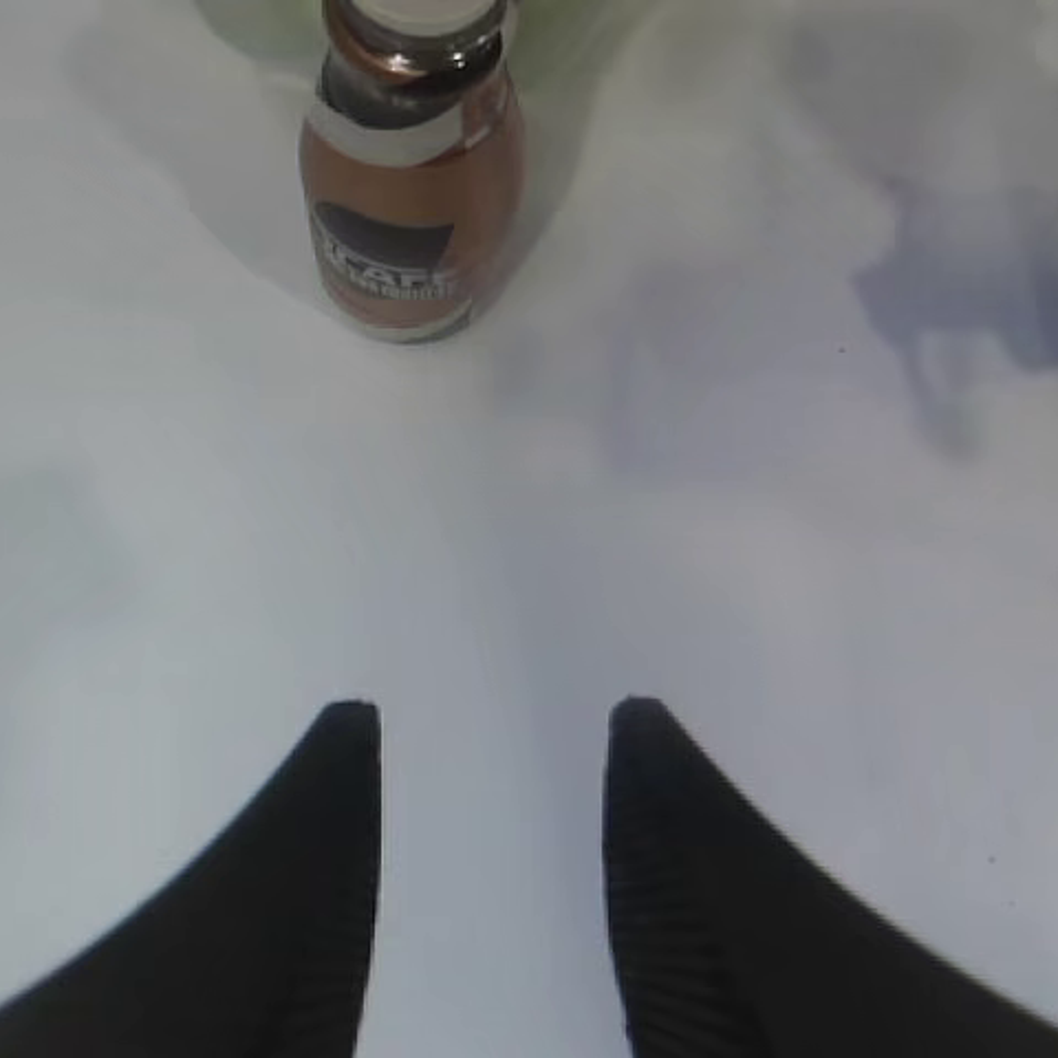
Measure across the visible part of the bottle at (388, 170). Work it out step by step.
Real span: about 5.4 cm
Opposite edges: (303, 170), (523, 170)
Span in the image = 523 - 303 = 220 px
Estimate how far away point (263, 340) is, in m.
0.34
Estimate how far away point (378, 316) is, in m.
0.32
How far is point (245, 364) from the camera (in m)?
0.34
